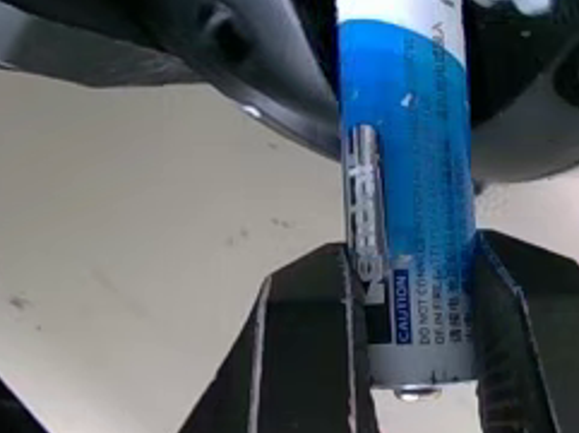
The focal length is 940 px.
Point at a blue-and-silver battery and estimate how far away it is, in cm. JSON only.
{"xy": [404, 114], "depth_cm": 9.4}
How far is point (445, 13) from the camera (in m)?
0.098
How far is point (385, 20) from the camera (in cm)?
9.7
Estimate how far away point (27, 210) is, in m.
0.157
